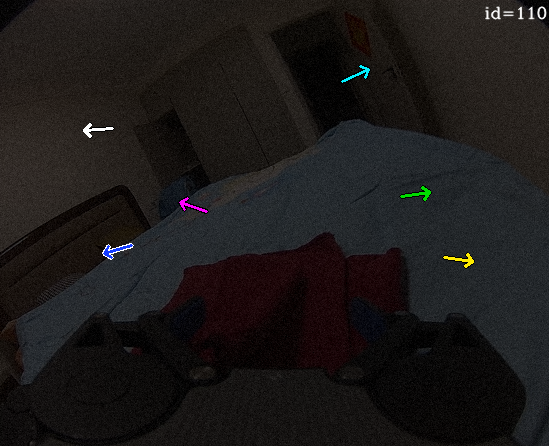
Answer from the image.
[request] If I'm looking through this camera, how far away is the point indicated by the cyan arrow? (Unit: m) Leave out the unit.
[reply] 2.19
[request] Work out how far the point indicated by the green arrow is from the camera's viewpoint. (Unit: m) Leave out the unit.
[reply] 0.31
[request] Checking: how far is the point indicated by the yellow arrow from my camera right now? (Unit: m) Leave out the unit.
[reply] 0.17
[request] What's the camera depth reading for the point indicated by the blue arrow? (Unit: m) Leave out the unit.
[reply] 1.77
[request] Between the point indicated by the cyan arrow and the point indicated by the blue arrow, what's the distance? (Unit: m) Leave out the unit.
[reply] 3.13
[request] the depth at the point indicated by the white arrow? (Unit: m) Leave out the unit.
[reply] 1.98
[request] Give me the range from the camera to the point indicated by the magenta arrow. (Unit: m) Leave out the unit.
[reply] 2.81
